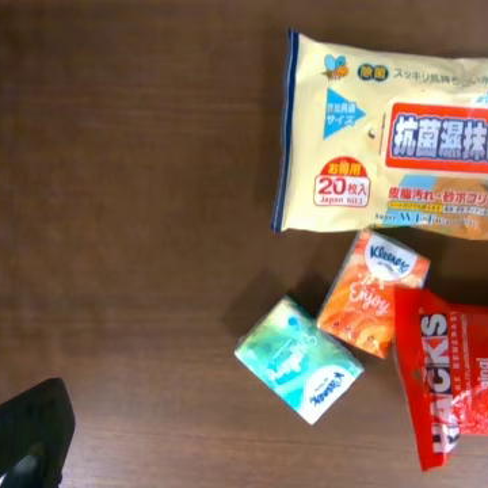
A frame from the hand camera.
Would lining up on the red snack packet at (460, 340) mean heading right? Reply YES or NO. YES
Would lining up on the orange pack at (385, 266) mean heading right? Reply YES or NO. YES
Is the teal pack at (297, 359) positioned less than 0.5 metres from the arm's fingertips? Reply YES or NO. YES
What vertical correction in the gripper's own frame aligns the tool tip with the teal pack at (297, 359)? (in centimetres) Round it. 13 centimetres down
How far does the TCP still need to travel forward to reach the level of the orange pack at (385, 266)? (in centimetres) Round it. 19 centimetres
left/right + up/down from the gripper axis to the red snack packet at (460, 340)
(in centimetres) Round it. 11 centimetres to the right; 10 centimetres down
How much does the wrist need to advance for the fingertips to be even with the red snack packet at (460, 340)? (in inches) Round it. 6 inches
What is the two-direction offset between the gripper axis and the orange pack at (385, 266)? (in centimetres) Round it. 6 centimetres to the right; 7 centimetres down
